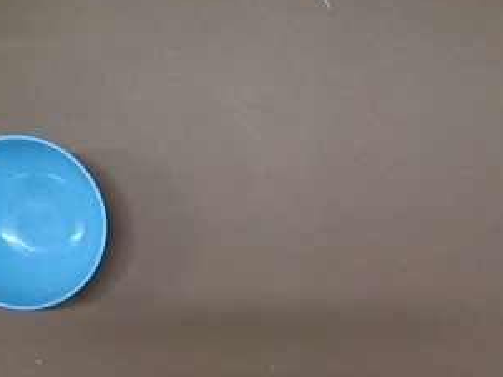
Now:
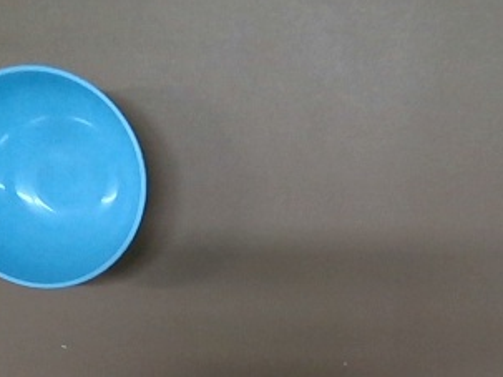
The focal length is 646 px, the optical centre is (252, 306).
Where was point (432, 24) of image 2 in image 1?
[326, 99]
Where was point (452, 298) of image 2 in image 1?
[355, 311]
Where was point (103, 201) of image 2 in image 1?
[72, 239]
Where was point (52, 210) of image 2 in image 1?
[29, 247]
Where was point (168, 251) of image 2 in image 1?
[125, 280]
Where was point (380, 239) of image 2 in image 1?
[296, 266]
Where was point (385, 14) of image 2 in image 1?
[290, 92]
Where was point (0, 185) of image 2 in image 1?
out of view
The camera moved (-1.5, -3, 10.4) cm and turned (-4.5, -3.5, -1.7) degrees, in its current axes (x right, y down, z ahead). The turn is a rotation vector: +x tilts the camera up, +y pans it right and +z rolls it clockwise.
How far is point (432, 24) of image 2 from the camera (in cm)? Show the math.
Same point in image 1: (326, 99)
Lens distortion: small
Corrected for the turn = (326, 99) rotated by (4.5, 3.5, 1.7) degrees = (376, 42)
Parallax in x = 376 − 432 = -56 px
Pixels from centre = 376 − 252 = 124 px
Depth = (focal length × move right − pixels from centre × move ahead) / parallax = (646 × (-1.5) − 124 × 10.4) / (-56) = (-969 − 1289.6) / (-56) = -2258.6 / (-56) = 40.3 cm
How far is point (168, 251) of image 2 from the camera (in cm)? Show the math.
Same point in image 1: (125, 280)
Lens distortion: small
Corrected for the turn = (125, 280) rotated by (4.5, 3.5, 1.7) degrees = (166, 226)
Parallax in y = 226 − 251 = -25 px
Pixels from centre = 226 − 306 = -80 px
Depth = (focal length × move down − pixels from centre × move ahead) / parallax = (646 × (-3) − (-80) × 10.4) / (-25) = (-1938 − (-832)) / (-25) = -1106 / (-25) = 44.2 cm
